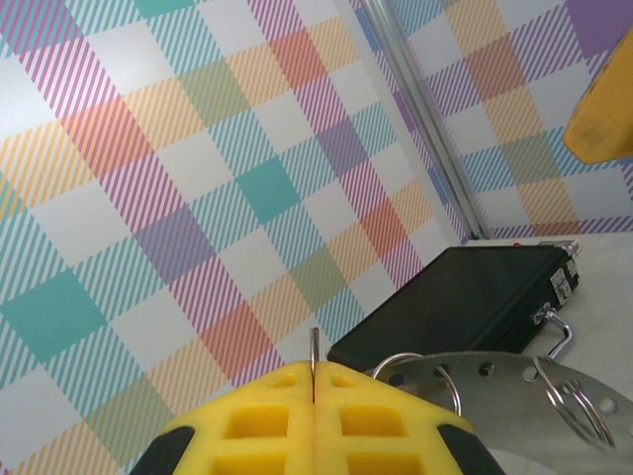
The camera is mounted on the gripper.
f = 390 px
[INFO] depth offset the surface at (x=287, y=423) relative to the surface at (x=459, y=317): -401 mm.
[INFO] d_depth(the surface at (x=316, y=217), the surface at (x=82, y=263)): 178 mm.
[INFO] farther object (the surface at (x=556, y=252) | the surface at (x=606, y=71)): The surface at (x=556, y=252).
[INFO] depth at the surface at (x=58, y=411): 488 mm.
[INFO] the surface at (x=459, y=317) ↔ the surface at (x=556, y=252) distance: 155 mm.
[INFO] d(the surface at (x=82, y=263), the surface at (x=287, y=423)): 536 mm.
